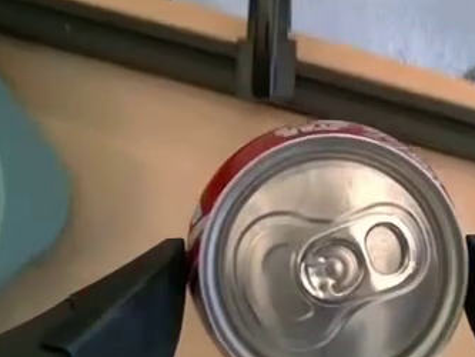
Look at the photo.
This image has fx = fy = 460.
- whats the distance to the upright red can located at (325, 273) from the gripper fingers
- That's about 0.6 inches.
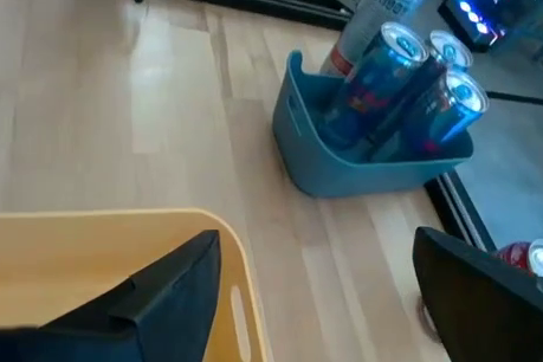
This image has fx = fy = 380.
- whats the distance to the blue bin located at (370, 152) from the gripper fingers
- That's about 13.8 inches.
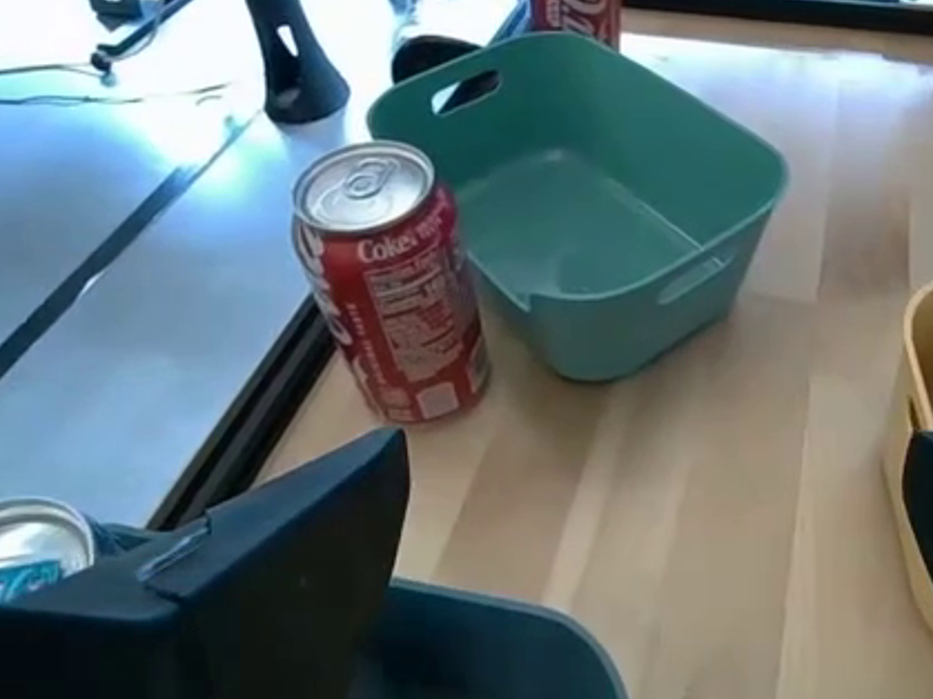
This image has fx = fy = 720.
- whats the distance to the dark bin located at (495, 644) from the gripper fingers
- That's about 5.7 inches.
